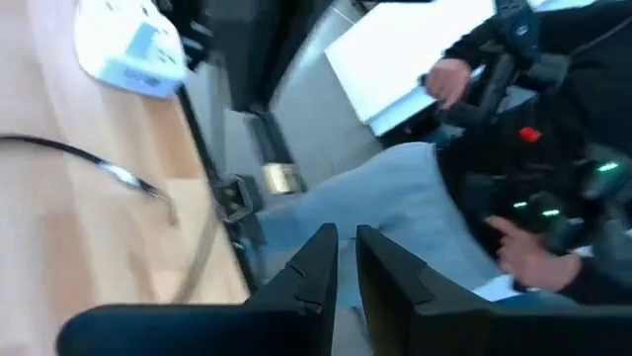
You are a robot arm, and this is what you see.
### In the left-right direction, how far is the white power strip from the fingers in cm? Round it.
21 centimeters left, roughly.

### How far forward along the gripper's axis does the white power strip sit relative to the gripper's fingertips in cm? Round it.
Looks like 26 centimeters.

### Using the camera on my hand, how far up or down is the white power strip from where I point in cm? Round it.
You need 7 centimeters up.

